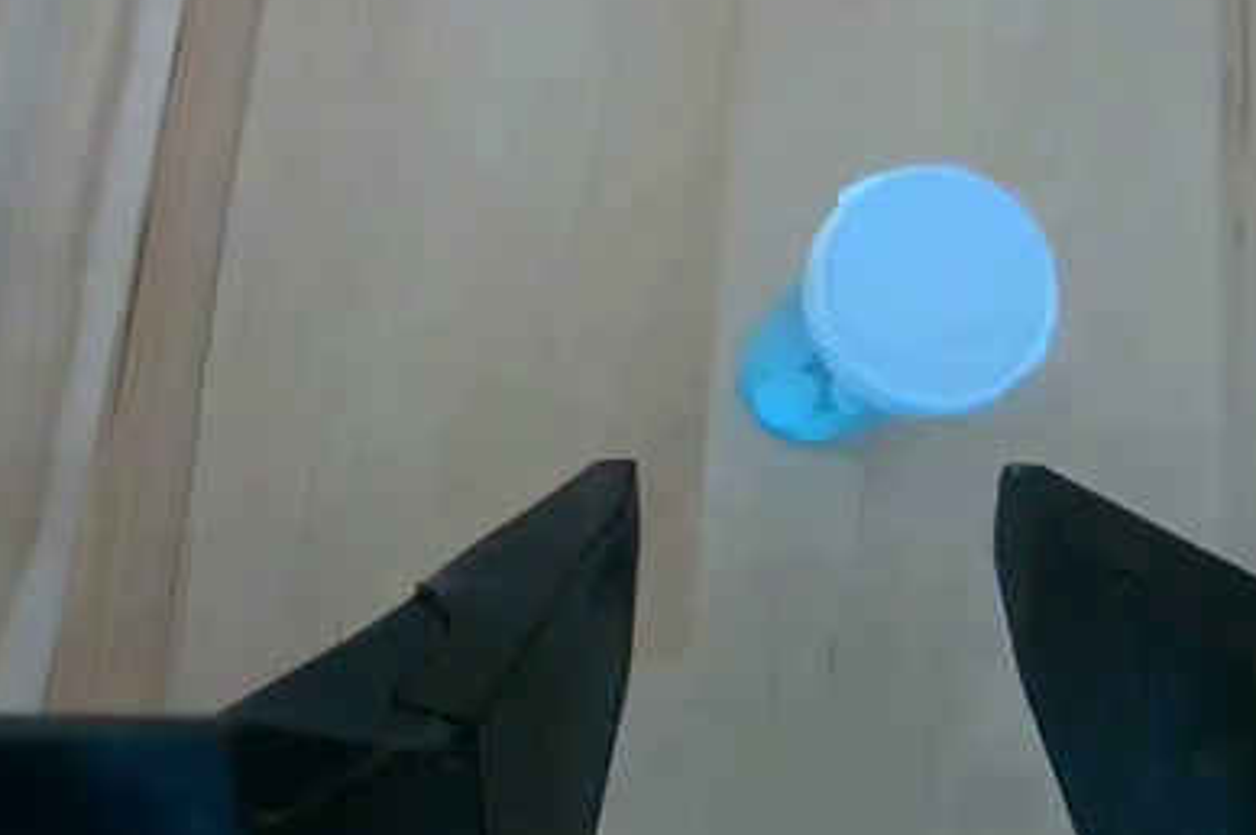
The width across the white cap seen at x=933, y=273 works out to 2.7 centimeters.
